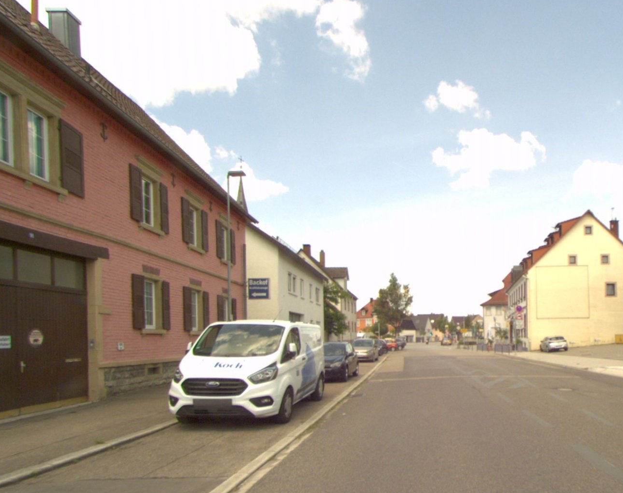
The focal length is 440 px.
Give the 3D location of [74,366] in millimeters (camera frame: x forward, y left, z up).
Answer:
(12120, 5385, -2987)

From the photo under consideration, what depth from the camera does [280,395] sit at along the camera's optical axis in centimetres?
799

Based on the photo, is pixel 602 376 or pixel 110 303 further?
pixel 602 376

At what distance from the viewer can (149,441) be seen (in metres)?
7.83

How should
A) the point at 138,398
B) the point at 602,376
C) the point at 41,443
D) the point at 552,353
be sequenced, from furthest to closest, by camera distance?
the point at 552,353 → the point at 602,376 → the point at 138,398 → the point at 41,443

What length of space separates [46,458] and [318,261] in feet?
164

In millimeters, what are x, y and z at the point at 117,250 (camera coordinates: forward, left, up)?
(13872, 4833, -284)

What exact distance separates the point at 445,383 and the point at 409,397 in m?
2.85

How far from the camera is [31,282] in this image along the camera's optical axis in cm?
1315

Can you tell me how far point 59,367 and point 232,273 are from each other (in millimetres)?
10459

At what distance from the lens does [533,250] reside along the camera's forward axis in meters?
41.2

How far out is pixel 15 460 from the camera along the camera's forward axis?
6.81m

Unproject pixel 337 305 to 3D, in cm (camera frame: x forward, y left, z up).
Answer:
(5184, -319, -667)

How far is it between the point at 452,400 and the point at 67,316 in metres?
9.32

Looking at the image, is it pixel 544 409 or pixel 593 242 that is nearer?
pixel 544 409

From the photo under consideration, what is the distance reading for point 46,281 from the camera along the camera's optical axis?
13.1 metres

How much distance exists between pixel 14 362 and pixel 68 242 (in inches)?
114

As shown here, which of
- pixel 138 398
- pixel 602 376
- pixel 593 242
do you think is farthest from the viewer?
pixel 593 242

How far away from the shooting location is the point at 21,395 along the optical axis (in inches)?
418

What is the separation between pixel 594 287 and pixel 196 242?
1443 inches

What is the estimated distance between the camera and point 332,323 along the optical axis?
145 feet

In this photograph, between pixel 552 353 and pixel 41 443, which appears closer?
pixel 41 443

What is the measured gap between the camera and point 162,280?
15933 mm
